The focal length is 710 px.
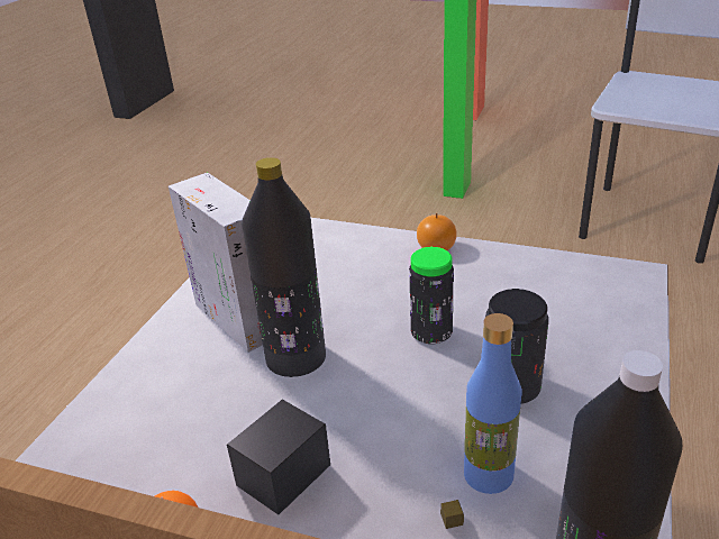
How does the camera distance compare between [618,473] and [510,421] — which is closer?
[618,473]

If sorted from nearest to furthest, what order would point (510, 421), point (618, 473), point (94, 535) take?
point (94, 535) → point (618, 473) → point (510, 421)

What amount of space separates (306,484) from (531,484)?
10.50 inches

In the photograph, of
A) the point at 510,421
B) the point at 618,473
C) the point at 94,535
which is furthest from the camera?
the point at 510,421

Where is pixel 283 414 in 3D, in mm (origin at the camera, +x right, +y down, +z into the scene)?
(-90, 173, 852)

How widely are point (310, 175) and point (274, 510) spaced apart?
2.19 metres

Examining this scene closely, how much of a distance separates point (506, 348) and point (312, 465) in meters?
0.28

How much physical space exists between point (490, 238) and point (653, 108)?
0.67 m

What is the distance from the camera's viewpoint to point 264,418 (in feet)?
2.79

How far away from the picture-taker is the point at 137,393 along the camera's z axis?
1007 millimetres

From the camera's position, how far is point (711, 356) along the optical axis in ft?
6.14

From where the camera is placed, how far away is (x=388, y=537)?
0.79 m

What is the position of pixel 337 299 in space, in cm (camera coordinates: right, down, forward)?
(-3.5, 4.8, 116.1)

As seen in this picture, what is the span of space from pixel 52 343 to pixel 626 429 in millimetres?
1902

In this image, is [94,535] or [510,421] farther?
[510,421]

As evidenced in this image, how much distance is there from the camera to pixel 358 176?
2.88 metres

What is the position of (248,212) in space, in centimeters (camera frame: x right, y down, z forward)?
(-13.8, -7.1, 89.8)

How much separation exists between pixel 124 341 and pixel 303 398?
4.136 ft

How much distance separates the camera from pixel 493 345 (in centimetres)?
72.0

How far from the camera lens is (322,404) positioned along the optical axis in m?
0.96

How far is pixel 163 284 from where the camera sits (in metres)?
2.32

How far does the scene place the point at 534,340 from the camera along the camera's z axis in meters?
0.87

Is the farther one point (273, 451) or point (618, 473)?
point (273, 451)
